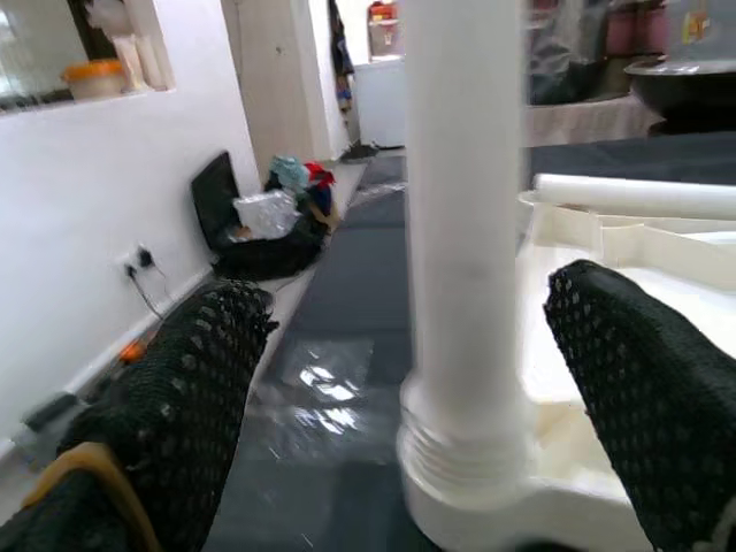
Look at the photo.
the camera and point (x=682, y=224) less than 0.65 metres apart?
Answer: yes
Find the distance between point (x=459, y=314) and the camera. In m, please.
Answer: approximately 0.152 metres
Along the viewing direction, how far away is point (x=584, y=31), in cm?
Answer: approximately 116.3 centimetres
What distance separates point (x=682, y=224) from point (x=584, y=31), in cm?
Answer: approximately 105.6 centimetres
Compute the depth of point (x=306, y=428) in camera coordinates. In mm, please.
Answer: approximately 250 millimetres
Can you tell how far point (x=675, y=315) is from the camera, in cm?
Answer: approximately 7.2 centimetres
